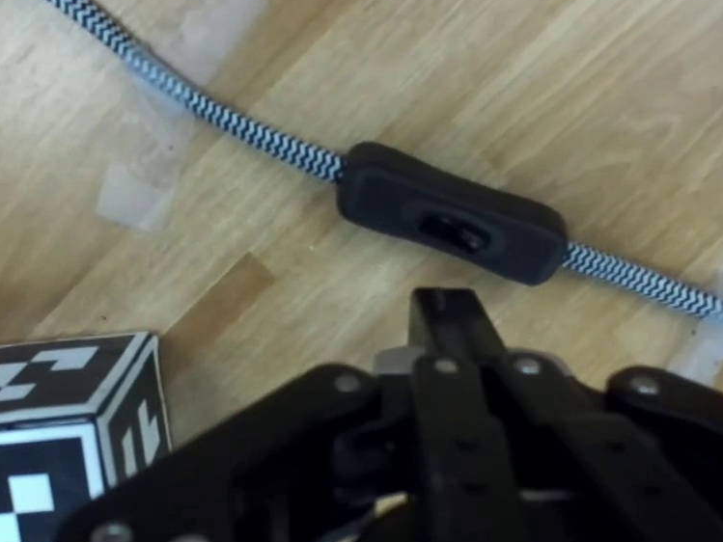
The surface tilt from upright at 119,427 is 1 degree.
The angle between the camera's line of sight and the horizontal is 77 degrees.
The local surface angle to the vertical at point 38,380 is 0 degrees.
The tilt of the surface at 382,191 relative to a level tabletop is 15 degrees.
